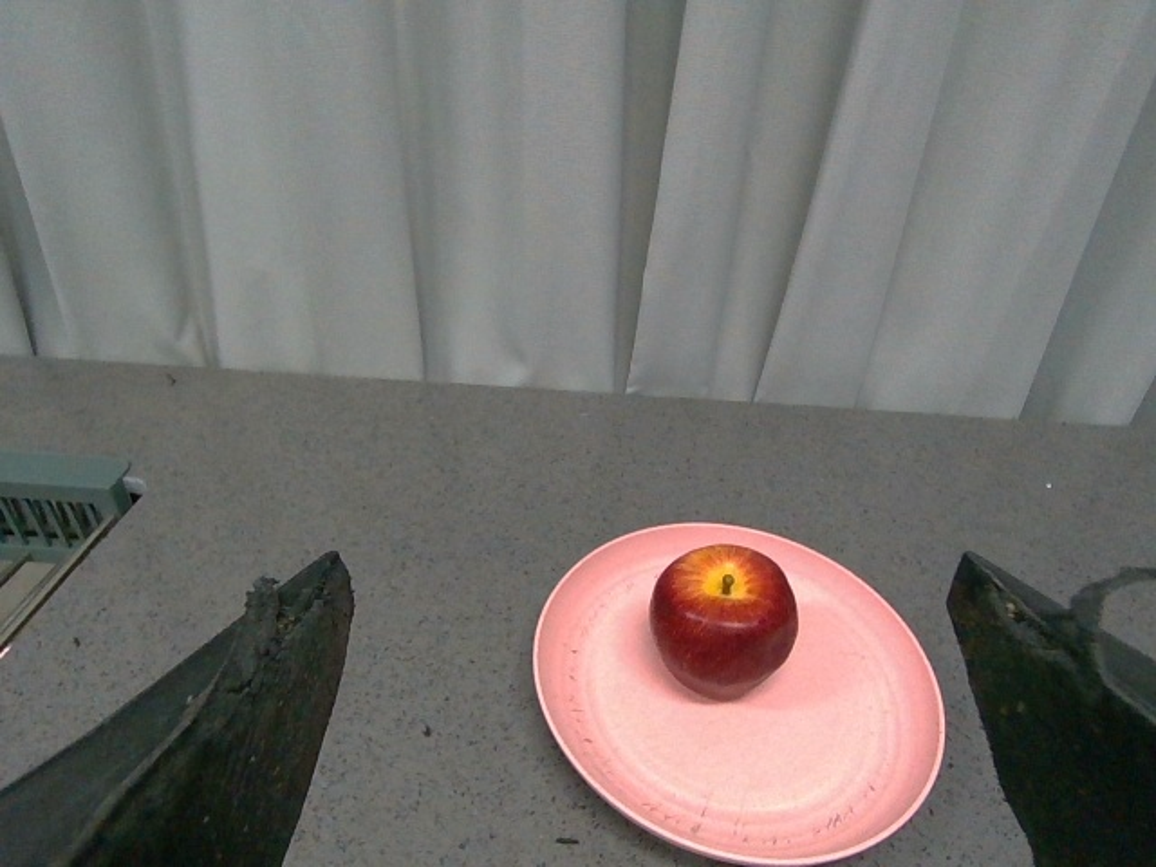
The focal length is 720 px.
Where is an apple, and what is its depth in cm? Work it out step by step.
Pixel: (723, 622)
Endpoints: (692, 552), (757, 683)
Apparent span = sqrt((757 - 692)**2 + (683 - 552)**2) = 146 px
Actual span ~ 7.6 cm
Distance = focal length * actual span / apparent span = 720 * 7.6 / 146 = 37.5 cm
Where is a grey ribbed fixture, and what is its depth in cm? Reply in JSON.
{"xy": [55, 506], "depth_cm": 55.6}
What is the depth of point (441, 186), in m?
0.62
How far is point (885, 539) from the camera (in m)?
0.55
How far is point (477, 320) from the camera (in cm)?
68.4
